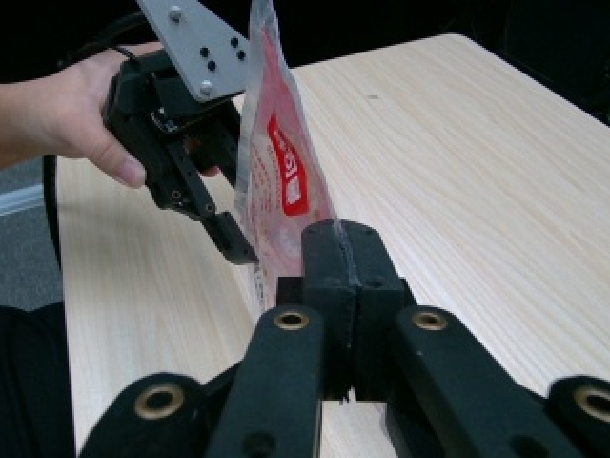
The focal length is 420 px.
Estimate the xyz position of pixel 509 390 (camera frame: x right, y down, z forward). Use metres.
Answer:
(0.028, 0.022, 0.057)

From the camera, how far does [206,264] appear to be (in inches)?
13.96

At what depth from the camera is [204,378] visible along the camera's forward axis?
0.954ft

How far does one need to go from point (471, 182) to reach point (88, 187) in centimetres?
38.8

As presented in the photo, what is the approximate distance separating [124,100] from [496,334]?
29.9 centimetres

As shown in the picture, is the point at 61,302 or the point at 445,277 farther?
the point at 61,302

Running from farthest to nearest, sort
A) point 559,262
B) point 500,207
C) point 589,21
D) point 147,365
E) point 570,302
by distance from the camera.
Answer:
point 589,21 > point 500,207 > point 559,262 > point 570,302 > point 147,365

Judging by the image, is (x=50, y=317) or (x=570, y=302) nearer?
(x=570, y=302)

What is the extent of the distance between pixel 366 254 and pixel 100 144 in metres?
0.206

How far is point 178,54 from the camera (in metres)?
0.198

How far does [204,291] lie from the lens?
13.27 inches

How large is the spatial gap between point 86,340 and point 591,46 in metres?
1.633

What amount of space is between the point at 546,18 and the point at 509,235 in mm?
1334

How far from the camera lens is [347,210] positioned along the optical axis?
0.395m

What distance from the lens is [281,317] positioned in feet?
0.244

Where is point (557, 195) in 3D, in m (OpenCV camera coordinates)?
(0.248, -0.033, 0.407)

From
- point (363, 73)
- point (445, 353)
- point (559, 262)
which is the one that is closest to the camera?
point (445, 353)

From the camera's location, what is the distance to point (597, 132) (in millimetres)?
474

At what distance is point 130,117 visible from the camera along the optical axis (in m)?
0.228

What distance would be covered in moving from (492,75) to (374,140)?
22.3 centimetres

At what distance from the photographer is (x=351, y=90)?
0.530m

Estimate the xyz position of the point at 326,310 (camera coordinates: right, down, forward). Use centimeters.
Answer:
(0.4, 1.6, 8.2)
